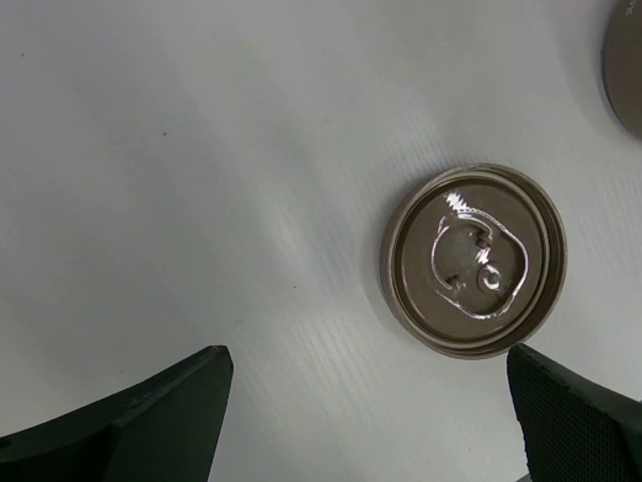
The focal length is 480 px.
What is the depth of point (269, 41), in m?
0.250
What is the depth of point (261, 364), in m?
0.278
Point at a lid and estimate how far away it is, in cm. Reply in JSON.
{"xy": [474, 246], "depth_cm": 29.4}
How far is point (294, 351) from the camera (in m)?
0.282
